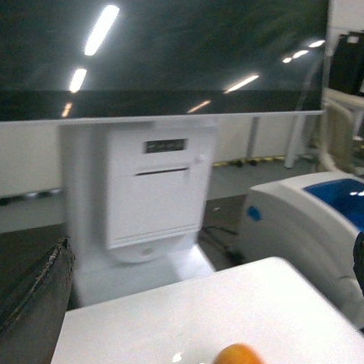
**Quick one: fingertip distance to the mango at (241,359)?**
23.9 cm

